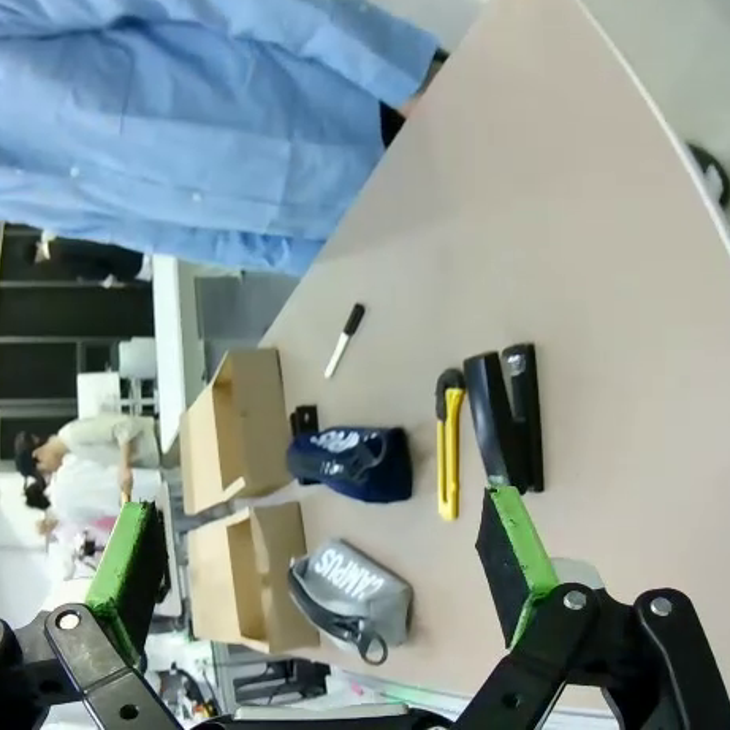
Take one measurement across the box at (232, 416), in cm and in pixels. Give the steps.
Physical span ≈ 24.4 cm
Endpoints: (228, 354), (239, 496)
Apparent span = √((239 − 228)² + (496 − 354)²) = 142 px
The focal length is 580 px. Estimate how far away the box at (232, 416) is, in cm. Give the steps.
Distance = focal length × physical span / apparent span = 580 × 24.4 / 142 = 99.7 cm
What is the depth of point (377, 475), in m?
0.600
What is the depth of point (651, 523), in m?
0.316
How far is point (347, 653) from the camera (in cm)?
75.6
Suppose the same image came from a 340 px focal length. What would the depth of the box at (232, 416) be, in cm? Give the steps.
Distance = focal length × physical span / apparent span = 340 × 24.4 / 142 = 58.4 cm
